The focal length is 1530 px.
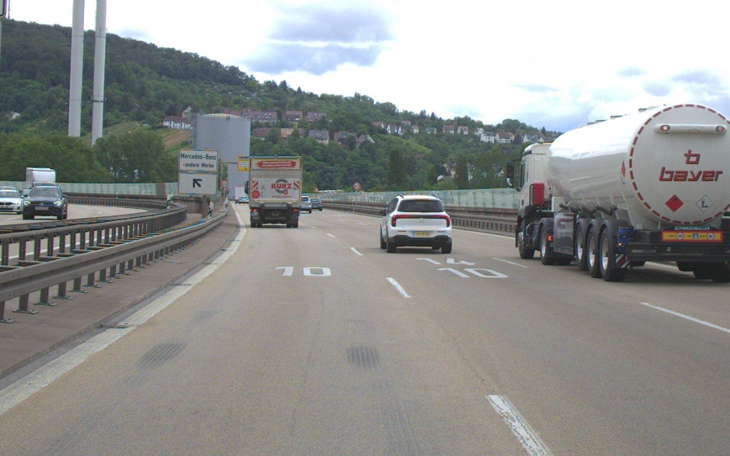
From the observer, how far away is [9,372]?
12.9m

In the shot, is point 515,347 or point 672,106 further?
point 672,106

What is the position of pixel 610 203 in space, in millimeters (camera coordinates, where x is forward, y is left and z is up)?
(31424, -5061, 508)

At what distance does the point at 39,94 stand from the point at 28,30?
27.3 inches

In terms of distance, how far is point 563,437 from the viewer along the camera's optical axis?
1015cm

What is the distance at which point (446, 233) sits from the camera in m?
42.5

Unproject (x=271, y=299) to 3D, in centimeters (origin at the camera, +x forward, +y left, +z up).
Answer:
(2388, 146, -111)

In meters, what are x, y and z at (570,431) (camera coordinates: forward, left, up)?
(10.41, -1.40, -1.38)

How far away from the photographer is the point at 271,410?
37.0ft

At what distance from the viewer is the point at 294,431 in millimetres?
10253

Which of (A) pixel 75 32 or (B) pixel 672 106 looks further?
(B) pixel 672 106

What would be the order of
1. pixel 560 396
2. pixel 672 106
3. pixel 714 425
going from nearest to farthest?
pixel 714 425 < pixel 560 396 < pixel 672 106

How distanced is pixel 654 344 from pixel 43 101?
7.19 m

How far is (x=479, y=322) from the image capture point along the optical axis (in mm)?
19751

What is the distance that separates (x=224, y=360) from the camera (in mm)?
14687

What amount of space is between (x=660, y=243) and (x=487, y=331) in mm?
10411

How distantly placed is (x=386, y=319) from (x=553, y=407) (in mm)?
8628

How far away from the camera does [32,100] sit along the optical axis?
16.0m

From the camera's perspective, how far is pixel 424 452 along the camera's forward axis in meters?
9.49

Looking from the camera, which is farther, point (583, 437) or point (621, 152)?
point (621, 152)

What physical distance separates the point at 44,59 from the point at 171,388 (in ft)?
16.5

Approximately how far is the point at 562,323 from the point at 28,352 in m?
7.97

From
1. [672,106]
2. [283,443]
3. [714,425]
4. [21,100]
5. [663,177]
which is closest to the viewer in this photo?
[283,443]
